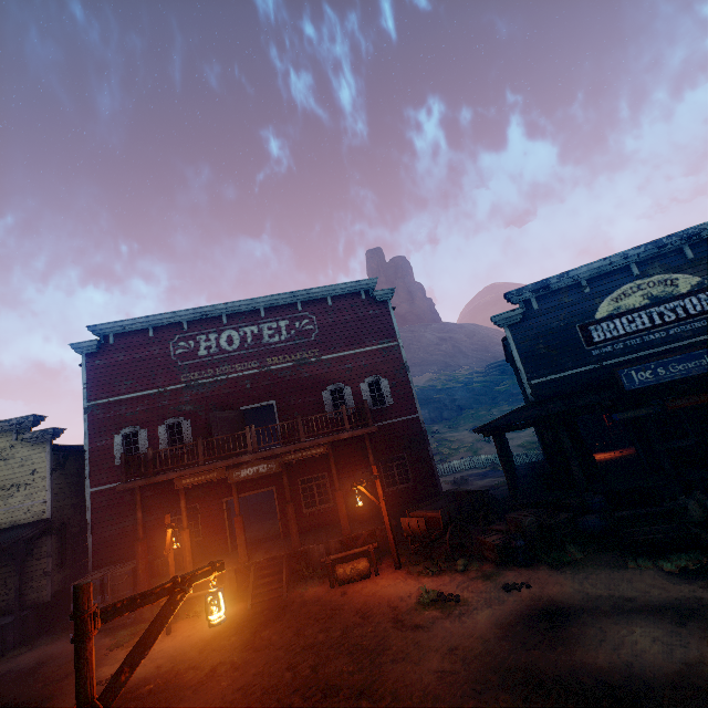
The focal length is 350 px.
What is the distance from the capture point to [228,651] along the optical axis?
9.02 meters

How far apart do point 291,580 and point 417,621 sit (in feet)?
21.2

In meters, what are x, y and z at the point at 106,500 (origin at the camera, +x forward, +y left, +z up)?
(16.02, 11.19, -6.63)

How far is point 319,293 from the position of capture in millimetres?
19484

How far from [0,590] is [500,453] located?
21.0 meters

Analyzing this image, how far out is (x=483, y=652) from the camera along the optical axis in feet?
21.7

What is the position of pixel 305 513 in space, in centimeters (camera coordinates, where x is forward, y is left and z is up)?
(1656, 225, -748)

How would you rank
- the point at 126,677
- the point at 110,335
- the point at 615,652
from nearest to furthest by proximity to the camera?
the point at 126,677 → the point at 615,652 → the point at 110,335

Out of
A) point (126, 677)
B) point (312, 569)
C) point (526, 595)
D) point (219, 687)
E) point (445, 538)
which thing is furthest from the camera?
point (312, 569)

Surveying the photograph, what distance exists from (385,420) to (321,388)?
12.0 ft

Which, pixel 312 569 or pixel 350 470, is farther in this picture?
pixel 350 470

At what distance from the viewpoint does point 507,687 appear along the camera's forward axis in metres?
5.65

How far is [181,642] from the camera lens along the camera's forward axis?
10.1 meters

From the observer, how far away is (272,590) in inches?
471

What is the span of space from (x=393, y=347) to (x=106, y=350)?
14.7 metres

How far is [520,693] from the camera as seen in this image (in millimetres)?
5480

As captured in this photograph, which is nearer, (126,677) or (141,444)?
(126,677)

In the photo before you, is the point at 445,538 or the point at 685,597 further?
the point at 445,538

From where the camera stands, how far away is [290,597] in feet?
38.1

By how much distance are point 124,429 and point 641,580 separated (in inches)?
768

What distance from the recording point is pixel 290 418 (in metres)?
17.7

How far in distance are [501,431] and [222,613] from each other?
35.5 ft

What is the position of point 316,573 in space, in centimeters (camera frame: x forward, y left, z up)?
(1320, 138, -819)
